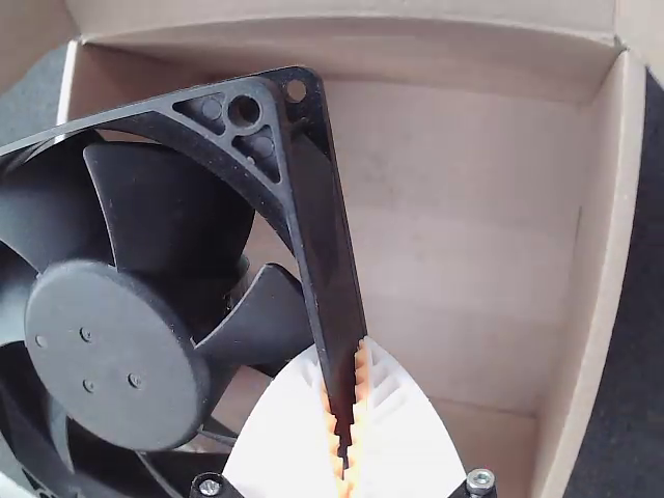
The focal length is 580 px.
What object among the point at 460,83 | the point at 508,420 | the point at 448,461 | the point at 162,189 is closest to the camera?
the point at 448,461

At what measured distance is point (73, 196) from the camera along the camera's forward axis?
12.7 centimetres

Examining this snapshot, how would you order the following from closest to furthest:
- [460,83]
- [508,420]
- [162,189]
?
1. [162,189]
2. [460,83]
3. [508,420]

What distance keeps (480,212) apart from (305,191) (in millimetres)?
113

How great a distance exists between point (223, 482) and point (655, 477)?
7.56 inches

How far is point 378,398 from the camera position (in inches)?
4.81

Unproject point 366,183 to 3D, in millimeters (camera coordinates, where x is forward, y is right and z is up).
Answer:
(224, 11, 31)

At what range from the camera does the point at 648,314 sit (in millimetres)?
190

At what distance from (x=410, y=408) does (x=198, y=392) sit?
0.163ft

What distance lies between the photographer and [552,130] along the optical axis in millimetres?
195

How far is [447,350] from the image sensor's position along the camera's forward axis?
0.220m

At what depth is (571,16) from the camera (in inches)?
4.19

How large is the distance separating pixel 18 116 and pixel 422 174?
265 mm

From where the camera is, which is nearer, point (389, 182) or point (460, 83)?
point (460, 83)

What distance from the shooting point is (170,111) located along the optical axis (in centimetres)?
10.6

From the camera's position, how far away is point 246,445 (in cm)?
10.9

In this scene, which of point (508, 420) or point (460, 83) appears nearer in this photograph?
point (460, 83)

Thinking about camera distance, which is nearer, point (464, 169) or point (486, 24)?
point (486, 24)

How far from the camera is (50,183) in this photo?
0.126m

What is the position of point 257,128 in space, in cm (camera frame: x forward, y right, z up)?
(10.4, -1.5, 2.5)

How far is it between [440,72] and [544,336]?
4.15 inches

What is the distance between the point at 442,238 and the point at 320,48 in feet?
0.289

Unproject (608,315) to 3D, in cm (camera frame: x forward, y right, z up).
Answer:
(11.6, 6.1, -1.2)
